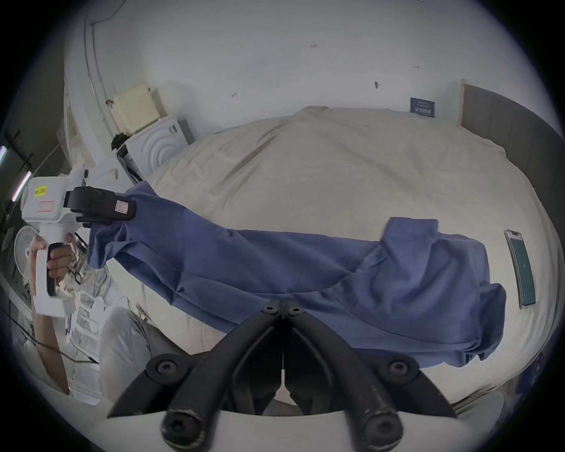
Prompt: From the camera, how far is the surface at (295,217)? Measure in millimeters.
Response: 285 mm

Prompt: Tell me the distance between the surface at (291,85) and the surface at (355,249). Measure in millimeters.
Response: 1122 mm

Prompt: How far is the surface at (243,353) away from the surface at (295,217)? Measure in millimeters.
Response: 245 mm

Prompt: What's the distance from my viewpoint to the surface at (334,365)? Measure in millimeters.
Response: 45 mm

Prompt: Verify: the surface at (355,249) has smaller depth from the camera than the surface at (297,238).
Response: yes

Prompt: Camera-to-surface at (243,353) range? Measure in millimeters.
Response: 53 mm

Prompt: what depth is the surface at (144,290) at
Measure in millimeters.
Response: 258 mm

